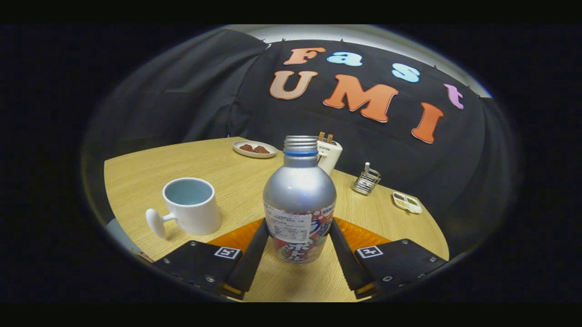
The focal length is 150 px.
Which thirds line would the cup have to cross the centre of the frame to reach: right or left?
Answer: Right.
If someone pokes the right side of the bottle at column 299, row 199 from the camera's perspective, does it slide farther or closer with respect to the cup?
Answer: Closer.
